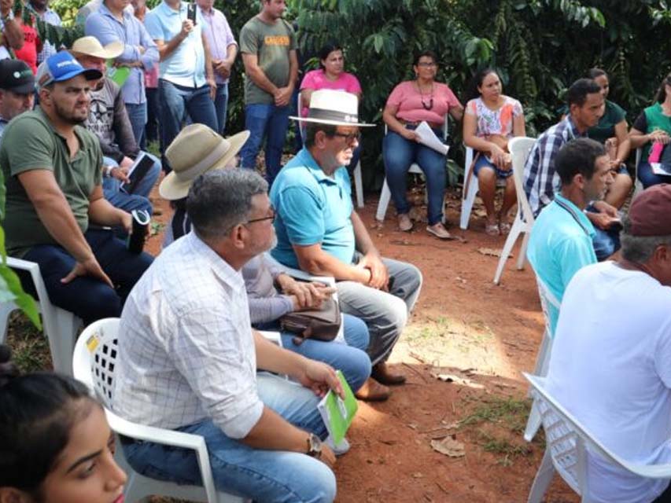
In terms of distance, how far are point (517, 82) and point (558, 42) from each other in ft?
2.71

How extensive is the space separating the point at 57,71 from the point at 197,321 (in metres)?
2.06

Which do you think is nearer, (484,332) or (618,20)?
(484,332)

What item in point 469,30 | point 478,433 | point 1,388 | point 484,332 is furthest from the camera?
point 469,30

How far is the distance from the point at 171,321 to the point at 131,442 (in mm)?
477

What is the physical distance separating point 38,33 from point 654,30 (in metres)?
6.73

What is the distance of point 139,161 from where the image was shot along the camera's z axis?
5099mm

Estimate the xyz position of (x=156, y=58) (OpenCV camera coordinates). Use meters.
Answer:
(-1.52, -1.64, 6.68)

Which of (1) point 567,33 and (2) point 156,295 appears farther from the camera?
(1) point 567,33

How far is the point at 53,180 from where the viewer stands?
3.58 m

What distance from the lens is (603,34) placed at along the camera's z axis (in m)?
8.84

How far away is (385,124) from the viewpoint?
8124 mm

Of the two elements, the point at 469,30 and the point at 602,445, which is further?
the point at 469,30

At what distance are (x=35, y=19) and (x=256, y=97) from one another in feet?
10.8

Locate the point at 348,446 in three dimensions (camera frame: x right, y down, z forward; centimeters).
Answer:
(6, 92, 373)

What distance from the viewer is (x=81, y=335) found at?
2.63 metres

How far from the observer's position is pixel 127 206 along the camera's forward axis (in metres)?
4.76

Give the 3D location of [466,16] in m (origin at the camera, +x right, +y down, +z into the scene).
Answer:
(1.39, -2.51, 8.41)

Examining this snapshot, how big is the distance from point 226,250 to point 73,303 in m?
1.24

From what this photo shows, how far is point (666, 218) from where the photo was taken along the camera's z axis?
264 cm

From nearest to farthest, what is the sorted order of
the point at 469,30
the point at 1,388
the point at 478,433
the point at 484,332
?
the point at 1,388 → the point at 478,433 → the point at 484,332 → the point at 469,30

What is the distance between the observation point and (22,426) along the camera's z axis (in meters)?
1.59

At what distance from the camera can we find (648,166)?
7.57 metres
